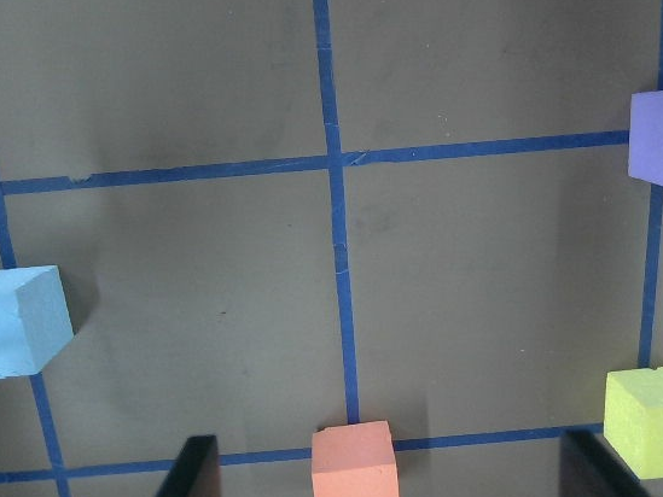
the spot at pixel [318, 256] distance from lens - 42.3 cm
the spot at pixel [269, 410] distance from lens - 45.7 cm
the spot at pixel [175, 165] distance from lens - 40.5 cm
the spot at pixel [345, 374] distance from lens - 44.9 cm
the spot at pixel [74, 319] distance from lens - 43.5 cm
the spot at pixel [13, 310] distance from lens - 36.9 cm
